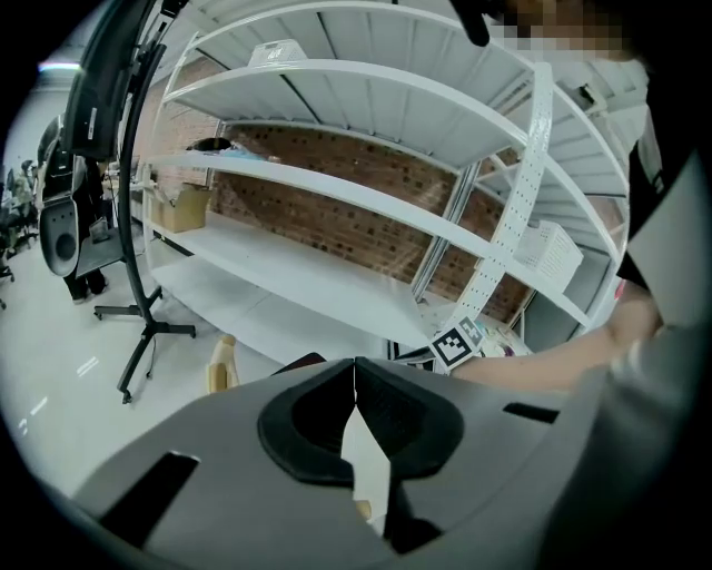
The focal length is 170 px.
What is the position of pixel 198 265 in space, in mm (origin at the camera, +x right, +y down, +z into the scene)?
(-1367, -134, 1166)

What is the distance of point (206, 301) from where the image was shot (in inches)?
35.78

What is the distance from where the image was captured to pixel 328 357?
3.001ft

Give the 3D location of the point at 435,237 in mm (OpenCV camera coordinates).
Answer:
(539, -285, 1031)

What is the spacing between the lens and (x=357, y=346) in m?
1.057

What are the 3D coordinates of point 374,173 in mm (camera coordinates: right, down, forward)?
(135, -716, 1003)

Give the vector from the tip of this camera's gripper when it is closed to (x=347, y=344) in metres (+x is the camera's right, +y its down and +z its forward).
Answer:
(-0.049, 0.361, 0.939)

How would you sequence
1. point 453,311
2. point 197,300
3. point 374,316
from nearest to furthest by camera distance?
point 453,311, point 374,316, point 197,300

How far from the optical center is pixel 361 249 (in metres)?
1.210

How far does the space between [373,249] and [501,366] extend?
1.049m

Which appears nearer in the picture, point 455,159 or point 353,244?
point 455,159

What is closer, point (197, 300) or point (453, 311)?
point (453, 311)

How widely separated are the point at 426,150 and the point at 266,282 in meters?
1.125

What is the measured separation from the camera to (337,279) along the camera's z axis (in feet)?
2.832

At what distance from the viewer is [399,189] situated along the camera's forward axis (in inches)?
40.08

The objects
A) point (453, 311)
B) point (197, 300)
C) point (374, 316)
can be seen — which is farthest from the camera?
point (197, 300)

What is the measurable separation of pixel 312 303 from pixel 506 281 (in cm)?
150.0

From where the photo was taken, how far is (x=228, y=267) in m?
0.649

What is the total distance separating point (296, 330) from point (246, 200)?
1.136 m

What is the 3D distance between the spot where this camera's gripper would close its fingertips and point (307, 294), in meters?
0.580

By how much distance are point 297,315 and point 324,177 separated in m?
0.920

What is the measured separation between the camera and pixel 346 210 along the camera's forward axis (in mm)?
1119

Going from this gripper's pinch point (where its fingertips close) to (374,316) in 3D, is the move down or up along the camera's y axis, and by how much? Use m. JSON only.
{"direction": "down", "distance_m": 0.094}

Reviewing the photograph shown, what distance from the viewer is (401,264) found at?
119.9 cm

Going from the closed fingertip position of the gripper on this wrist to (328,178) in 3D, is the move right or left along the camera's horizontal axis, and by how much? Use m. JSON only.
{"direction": "left", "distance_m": 0.084}

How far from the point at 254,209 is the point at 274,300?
2.518 feet

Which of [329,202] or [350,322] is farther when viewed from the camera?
[329,202]
